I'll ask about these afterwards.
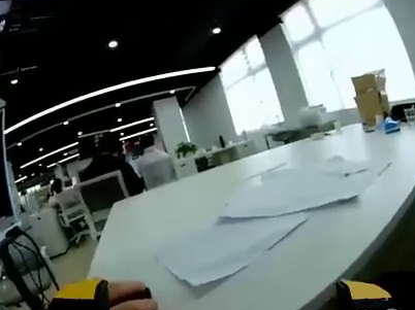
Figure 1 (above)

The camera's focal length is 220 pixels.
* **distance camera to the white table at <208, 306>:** 0.6 feet.
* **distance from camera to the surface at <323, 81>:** 8.7 feet.
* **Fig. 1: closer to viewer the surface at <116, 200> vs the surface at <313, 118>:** The surface at <116, 200>.
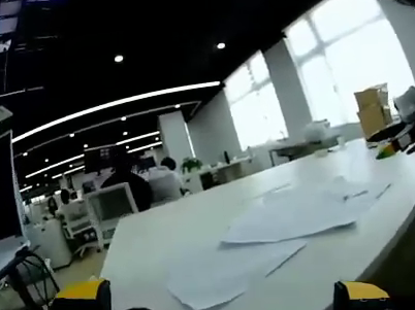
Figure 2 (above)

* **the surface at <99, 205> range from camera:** 6.1 feet.
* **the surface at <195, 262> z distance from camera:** 1.3 feet.
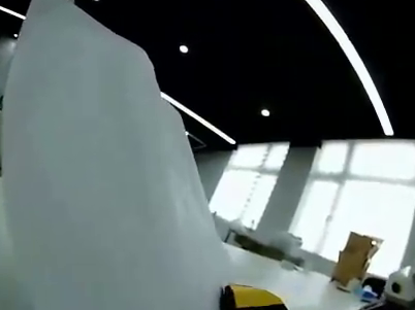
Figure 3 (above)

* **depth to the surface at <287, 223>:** 9.9 feet.
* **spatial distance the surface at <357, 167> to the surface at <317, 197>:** 2.5 feet.
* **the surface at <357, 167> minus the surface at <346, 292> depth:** 5.4 feet.
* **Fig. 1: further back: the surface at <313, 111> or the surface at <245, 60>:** The surface at <245, 60>.
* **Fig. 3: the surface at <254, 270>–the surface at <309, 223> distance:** 8.1 feet.
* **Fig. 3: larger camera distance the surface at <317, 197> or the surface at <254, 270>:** The surface at <317, 197>.
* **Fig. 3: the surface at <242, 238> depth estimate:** 10.1 feet.
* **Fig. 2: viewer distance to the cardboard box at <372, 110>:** 4.6 feet.
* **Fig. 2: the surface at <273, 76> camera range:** 11.6 feet.
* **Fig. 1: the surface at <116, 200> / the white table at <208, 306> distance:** 6.2 feet.
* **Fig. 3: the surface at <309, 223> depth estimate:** 8.9 feet.
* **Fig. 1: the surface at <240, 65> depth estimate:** 14.1 feet.
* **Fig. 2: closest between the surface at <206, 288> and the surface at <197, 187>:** The surface at <206, 288>.
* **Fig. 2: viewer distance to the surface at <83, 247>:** 10.0 feet.
